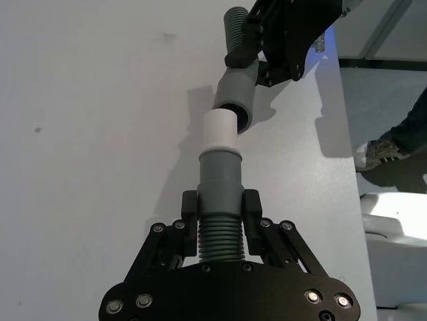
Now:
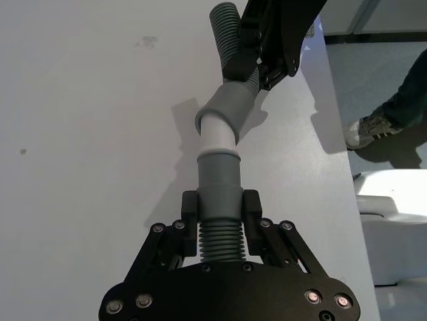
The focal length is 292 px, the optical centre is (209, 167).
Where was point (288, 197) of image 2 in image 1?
[290, 196]
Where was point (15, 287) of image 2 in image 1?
[18, 258]
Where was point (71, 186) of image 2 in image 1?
[81, 169]
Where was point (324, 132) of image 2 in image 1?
[329, 138]
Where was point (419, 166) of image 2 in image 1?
[425, 192]
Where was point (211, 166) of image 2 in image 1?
moved
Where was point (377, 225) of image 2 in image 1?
[379, 245]
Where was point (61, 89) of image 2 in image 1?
[80, 79]
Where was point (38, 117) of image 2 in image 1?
[56, 104]
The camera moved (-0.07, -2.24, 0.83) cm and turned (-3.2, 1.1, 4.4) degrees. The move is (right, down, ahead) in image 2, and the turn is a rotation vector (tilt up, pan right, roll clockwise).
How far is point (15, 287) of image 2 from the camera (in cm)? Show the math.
In image 1: (18, 258)
Lens distortion: small
Corrected for the turn = (18, 258) rotated by (3.2, -1.1, -4.4) degrees = (20, 256)
Parallax in y = 256 − 287 = -31 px
Pixels from centre = 256 − 167 = 89 px
Depth = (focal length × move down − pixels from centre × move ahead) / parallax = (292 × (-2.24) − 89 × 0.83) / (-31) = (-654.08 − 73.87) / (-31) = -727.95 / (-31) = 23.5 cm
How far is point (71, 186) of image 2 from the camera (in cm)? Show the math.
In image 1: (81, 169)
Lens distortion: small
Corrected for the turn = (81, 169) rotated by (3.2, -1.1, -4.4) degrees = (74, 163)
Parallax in y = 163 − 186 = -23 px
Pixels from centre = 163 − 167 = -4 px
Depth = (focal length × move down − pixels from centre × move ahead) / parallax = (292 × (-2.24) − (-4) × 0.83) / (-23) = (-654.08 − (-3.32)) / (-23) = -650.76 / (-23) = 28.3 cm
